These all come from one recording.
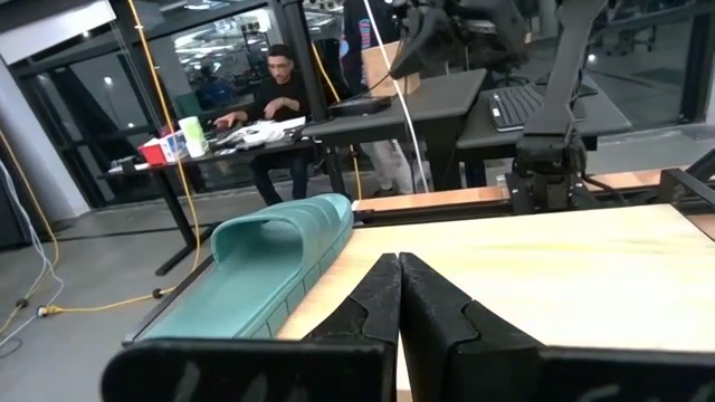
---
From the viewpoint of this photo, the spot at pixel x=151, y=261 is 9.1 ft away.
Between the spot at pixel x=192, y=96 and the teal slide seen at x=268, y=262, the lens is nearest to the teal slide seen at x=268, y=262.
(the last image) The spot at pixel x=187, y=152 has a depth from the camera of 6.9 ft.
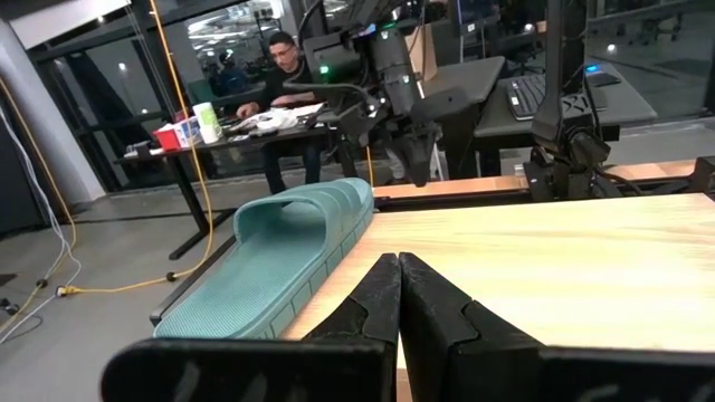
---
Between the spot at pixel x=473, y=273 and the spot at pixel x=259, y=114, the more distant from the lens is the spot at pixel x=259, y=114.
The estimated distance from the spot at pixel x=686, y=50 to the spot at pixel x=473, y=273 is 12.3 ft.
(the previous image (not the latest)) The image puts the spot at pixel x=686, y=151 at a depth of 8.2 ft.
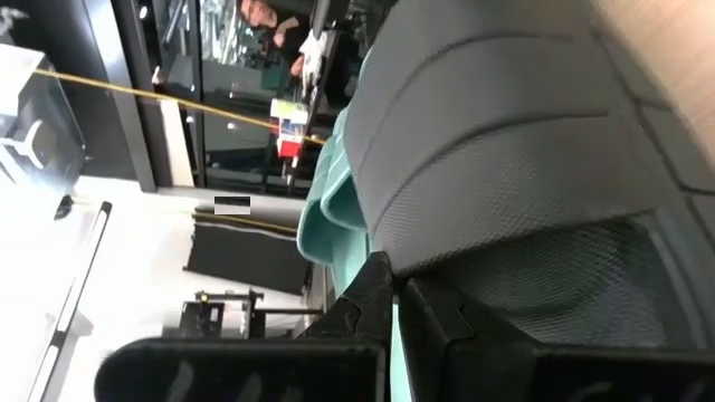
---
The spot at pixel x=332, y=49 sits 5.6 ft from the camera.
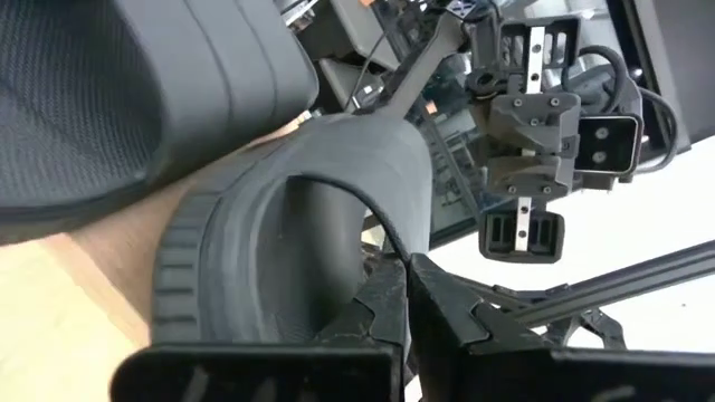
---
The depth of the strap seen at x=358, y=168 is 0.4 ft.
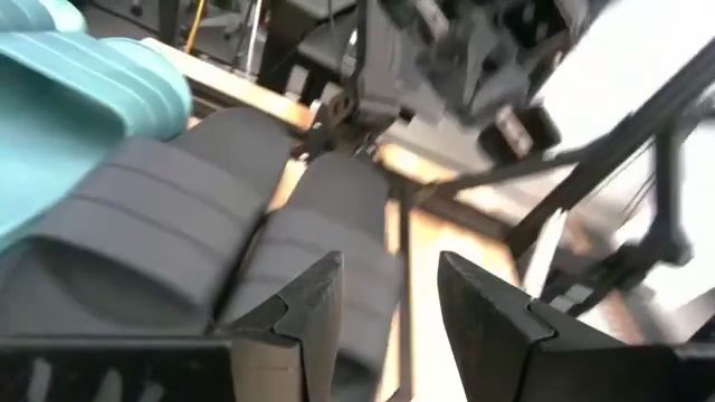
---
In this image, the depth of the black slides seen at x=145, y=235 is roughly 0.5 ft.
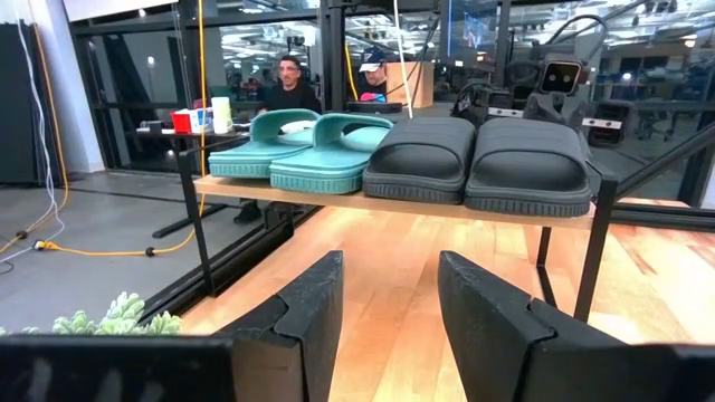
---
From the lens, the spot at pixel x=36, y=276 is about 7.1 ft away.
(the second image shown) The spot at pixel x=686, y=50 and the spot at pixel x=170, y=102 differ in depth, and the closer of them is the spot at pixel x=686, y=50.
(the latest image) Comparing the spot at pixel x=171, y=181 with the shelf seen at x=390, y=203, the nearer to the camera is the shelf seen at x=390, y=203.
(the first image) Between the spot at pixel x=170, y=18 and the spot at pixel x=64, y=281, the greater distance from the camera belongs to the spot at pixel x=170, y=18.
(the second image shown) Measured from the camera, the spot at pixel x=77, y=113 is 12.7 ft away.
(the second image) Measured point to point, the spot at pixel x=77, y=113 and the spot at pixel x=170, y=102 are 3.8 ft apart.
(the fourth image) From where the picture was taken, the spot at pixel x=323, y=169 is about 0.4 ft away.
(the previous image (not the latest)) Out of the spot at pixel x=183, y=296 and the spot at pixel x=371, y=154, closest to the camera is the spot at pixel x=183, y=296.
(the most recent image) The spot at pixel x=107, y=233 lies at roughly 9.0 ft from the camera.
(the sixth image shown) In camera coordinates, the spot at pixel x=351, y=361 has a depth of 1.1 ft.
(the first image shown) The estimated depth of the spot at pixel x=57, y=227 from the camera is 12.4 ft.
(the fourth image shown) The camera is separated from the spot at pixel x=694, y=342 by 5.2 ft.
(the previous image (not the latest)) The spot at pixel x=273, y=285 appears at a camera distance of 0.6 ft.
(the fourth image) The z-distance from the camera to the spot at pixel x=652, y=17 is 8.2 ft.
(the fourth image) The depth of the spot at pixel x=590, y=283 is 1.8 ft.
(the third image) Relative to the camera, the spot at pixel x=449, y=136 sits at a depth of 0.3 ft.
